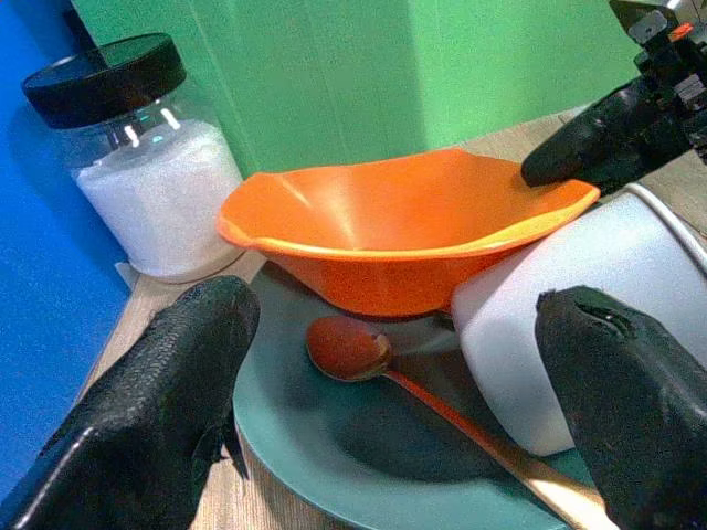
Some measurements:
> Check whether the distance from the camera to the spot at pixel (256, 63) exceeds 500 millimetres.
no
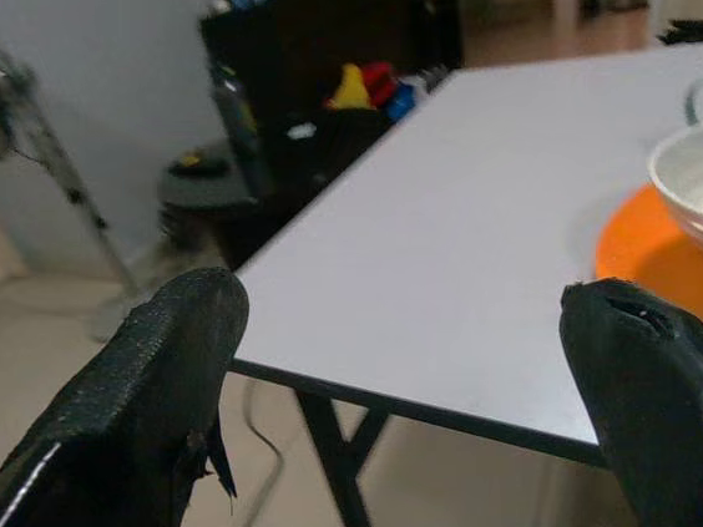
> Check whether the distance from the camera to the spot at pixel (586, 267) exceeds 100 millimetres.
yes
